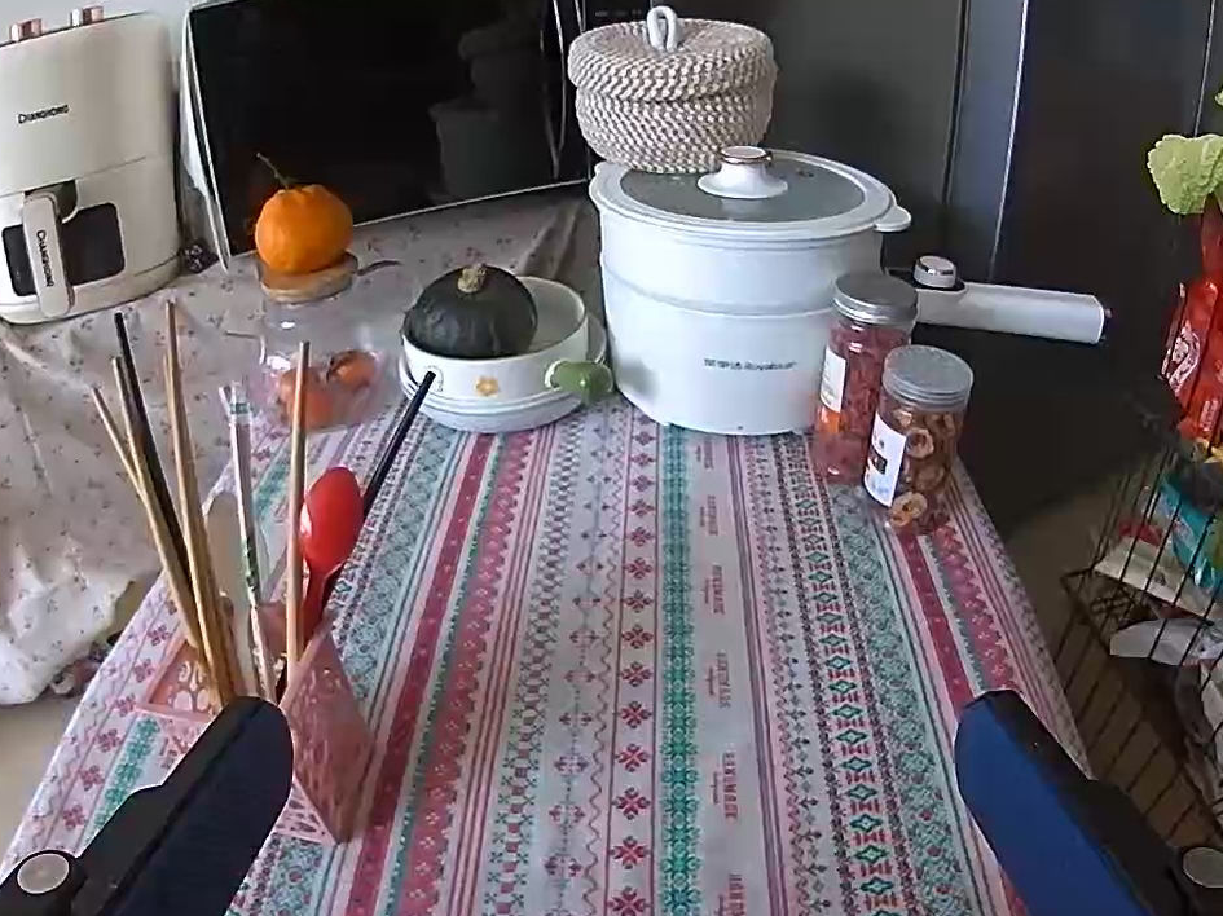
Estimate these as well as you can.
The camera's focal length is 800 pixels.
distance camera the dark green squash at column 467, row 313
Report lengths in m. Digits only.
0.589

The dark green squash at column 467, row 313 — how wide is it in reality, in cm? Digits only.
10.0

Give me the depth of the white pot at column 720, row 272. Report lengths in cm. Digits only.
51.9

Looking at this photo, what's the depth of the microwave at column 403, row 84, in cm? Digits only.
64.8

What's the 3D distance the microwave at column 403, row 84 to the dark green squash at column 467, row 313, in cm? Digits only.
25.6

